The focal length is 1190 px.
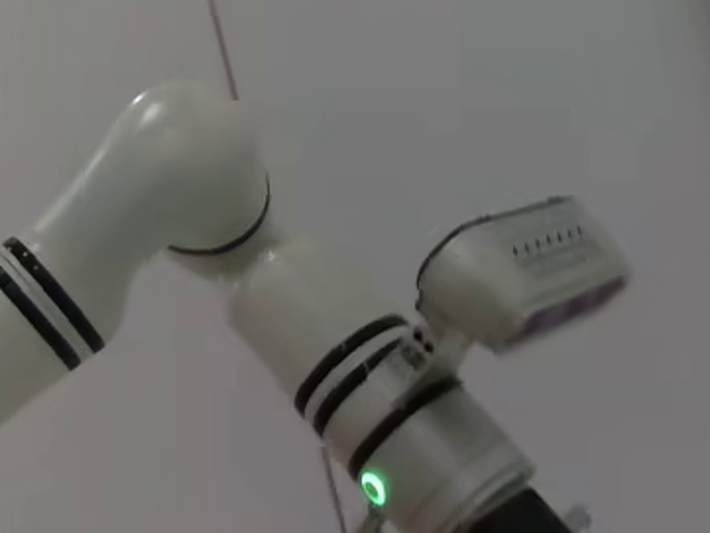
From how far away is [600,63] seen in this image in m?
0.915

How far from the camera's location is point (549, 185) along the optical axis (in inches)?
35.30

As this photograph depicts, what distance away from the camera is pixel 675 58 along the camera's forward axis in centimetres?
92.8

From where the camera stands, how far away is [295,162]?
33.96 inches

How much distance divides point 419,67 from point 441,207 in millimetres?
107

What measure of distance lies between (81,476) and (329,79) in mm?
323

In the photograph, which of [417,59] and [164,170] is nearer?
[164,170]

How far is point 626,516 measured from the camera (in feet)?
2.870

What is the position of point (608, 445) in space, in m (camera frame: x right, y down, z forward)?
(0.189, 0.134, 0.879)

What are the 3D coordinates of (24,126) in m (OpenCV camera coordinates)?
(-0.221, -0.095, 0.831)

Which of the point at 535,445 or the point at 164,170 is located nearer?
the point at 164,170

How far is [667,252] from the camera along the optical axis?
907mm

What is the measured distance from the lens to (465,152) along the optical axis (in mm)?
887

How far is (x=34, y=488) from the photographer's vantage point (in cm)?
80.8

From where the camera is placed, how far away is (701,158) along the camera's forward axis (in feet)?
3.027

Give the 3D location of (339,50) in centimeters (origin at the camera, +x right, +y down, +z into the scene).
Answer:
(-1.2, -15.9, 87.5)

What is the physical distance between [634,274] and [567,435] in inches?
5.30

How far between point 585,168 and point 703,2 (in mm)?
175

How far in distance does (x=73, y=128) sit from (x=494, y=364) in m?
0.339

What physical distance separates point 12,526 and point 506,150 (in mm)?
427

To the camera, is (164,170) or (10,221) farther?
(10,221)
